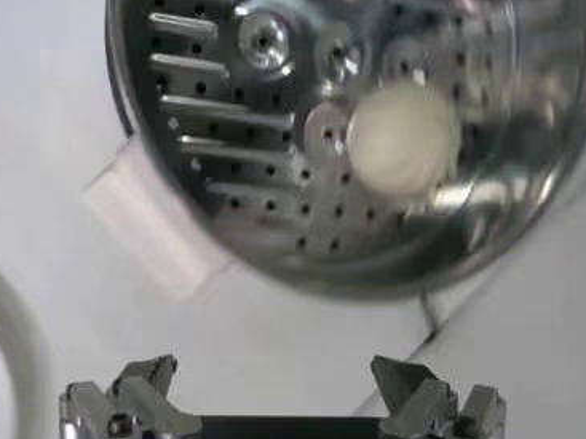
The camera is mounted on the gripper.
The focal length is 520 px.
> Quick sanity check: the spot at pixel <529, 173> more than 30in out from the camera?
No
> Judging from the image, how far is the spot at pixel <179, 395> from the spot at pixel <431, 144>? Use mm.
Roughly 312mm
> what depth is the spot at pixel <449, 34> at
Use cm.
Roughly 38.1cm
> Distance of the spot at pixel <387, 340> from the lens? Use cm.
Roughly 54.8cm
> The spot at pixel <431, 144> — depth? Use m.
Roughly 0.336m
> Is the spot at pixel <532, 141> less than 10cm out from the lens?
No
